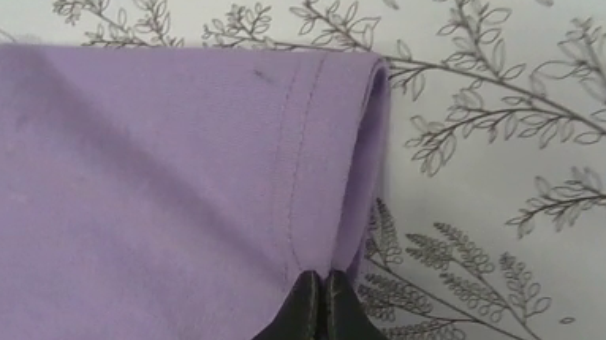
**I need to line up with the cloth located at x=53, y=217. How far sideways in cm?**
Best guess: 8.1 cm left.

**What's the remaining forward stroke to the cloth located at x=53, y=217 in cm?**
3.4 cm ahead.

